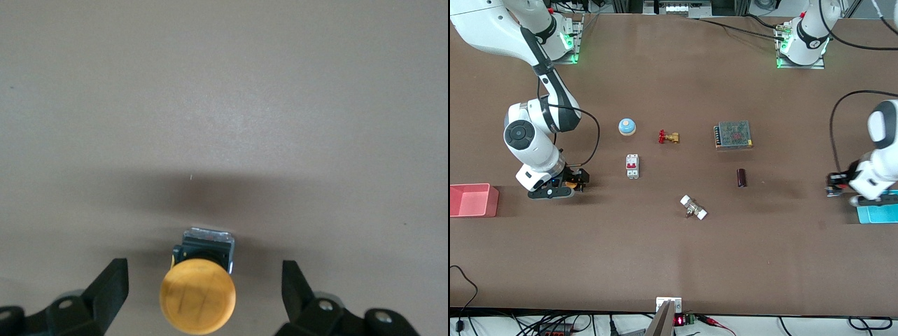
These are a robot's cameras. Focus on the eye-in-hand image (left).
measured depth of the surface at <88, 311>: 10.2 centimetres
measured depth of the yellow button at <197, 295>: 13.0 centimetres
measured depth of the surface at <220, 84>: 20.5 centimetres
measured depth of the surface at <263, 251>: 21.1 centimetres
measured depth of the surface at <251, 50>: 20.4 centimetres
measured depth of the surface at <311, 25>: 20.3 centimetres
